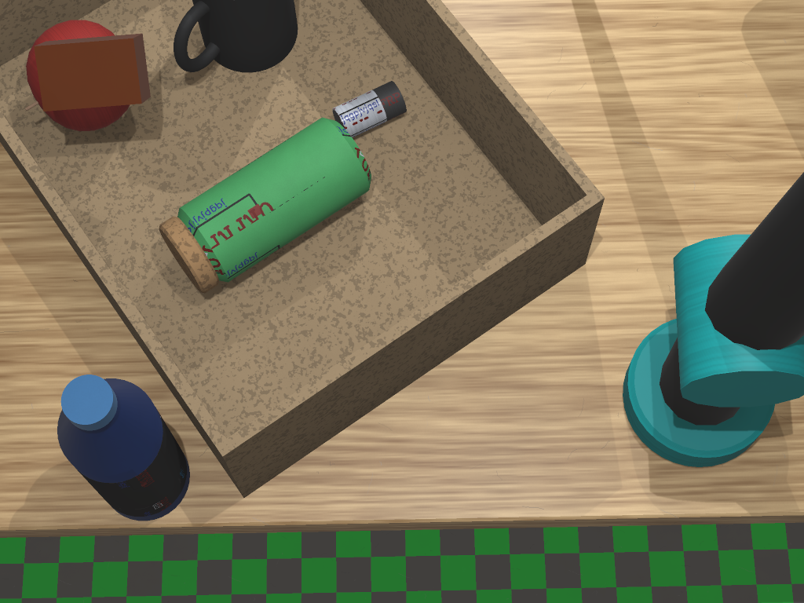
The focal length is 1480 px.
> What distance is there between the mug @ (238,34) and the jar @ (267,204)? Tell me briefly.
Just about 14.0 cm.
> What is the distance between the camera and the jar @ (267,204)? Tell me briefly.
Depth: 103.7 cm.
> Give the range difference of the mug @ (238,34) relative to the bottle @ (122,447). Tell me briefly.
It's 20.1 cm deeper.
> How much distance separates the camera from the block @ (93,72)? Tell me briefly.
102.0 cm, roughly.
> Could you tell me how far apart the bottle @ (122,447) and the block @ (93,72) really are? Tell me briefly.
Looks like 28.3 cm.
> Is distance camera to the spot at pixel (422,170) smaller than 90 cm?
No
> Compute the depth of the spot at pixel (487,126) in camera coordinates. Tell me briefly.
It's roughly 107.0 cm from the lens.
